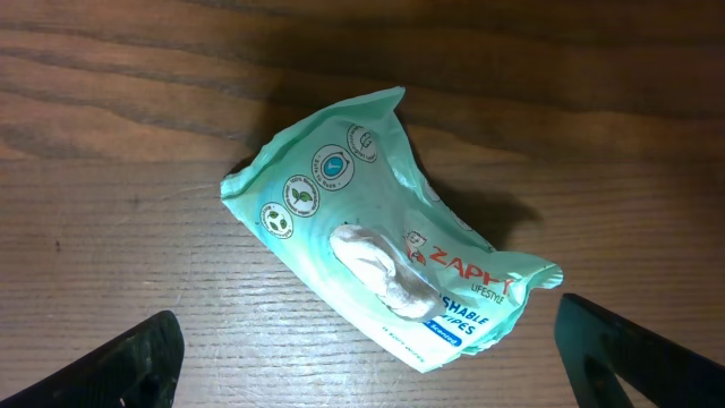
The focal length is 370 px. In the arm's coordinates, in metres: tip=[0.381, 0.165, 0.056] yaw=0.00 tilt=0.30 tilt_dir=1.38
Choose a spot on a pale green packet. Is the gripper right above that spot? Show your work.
Pale green packet: pixel (333, 175)
Where the gripper would land: (354, 292)
Gap right in the image ≈ -0.007 m
Gap up in the image ≈ 0.040 m
Image right, in the arm's axes = (cos(yaw), sin(yaw)) = (cos(0.00), sin(0.00)) = (1.000, 0.000)
Image up, in the arm's axes = (-sin(yaw), cos(yaw)) = (0.000, 1.000)
Move = gap right × image right + gap up × image up = -0.007 × (1.000, 0.000) + 0.040 × (0.000, 1.000) = (-0.007, 0.040) m
Goal = tip + move = (0.381, 0.165) + (-0.007, 0.040) = (0.374, 0.205) m
Distance to move = √((-0.007)² + 0.040²) = 0.041 m
Lined up (within 0.02 m)? 0.041 ≥ 0.02, so no
